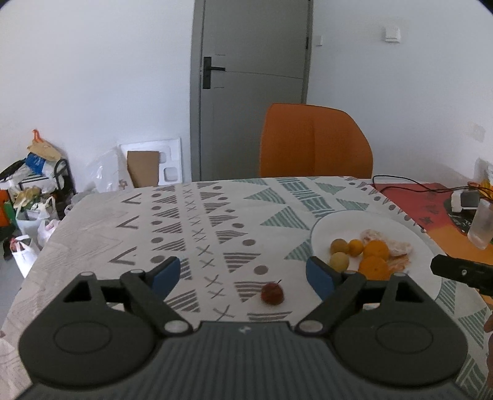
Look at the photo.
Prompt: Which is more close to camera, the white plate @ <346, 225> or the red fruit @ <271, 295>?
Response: The red fruit.

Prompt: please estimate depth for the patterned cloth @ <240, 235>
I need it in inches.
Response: 13.3 inches.

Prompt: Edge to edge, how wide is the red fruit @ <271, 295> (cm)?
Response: 2.5 centimeters.

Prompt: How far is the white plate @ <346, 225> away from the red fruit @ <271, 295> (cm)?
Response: 17.8 centimeters.

